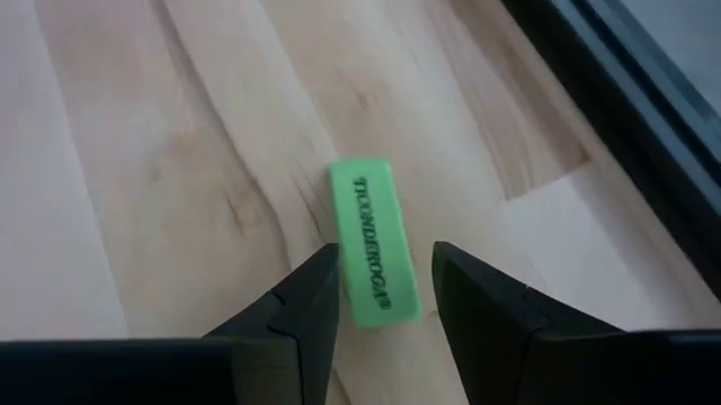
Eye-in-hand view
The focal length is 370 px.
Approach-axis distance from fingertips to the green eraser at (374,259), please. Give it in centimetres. 0.7 cm
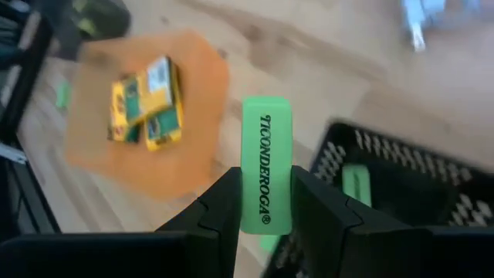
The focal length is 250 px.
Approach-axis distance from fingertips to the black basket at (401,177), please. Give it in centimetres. 8.8 cm
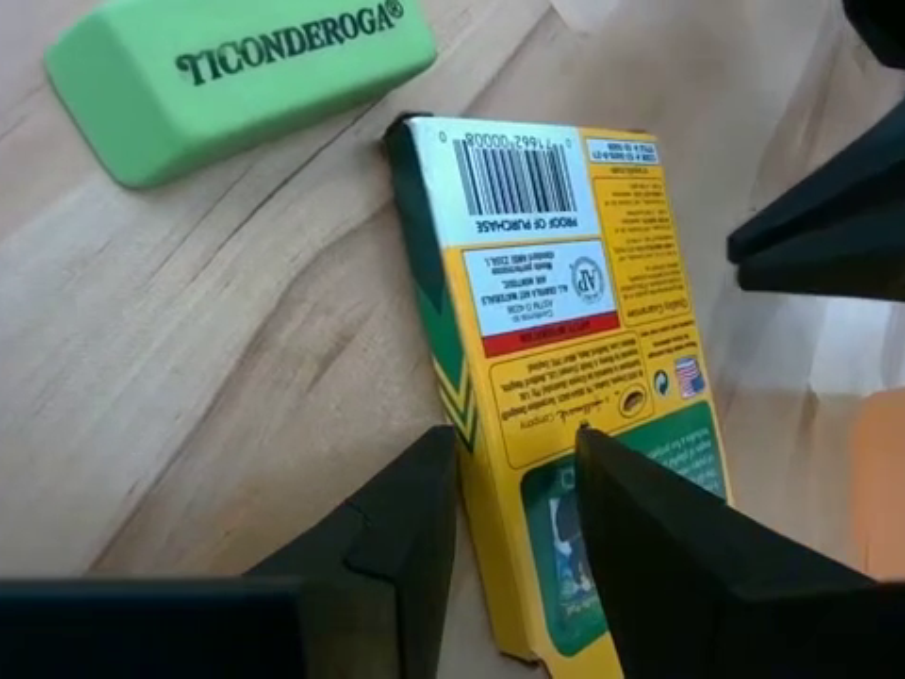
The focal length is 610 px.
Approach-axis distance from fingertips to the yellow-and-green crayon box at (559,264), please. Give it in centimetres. 2.0 cm
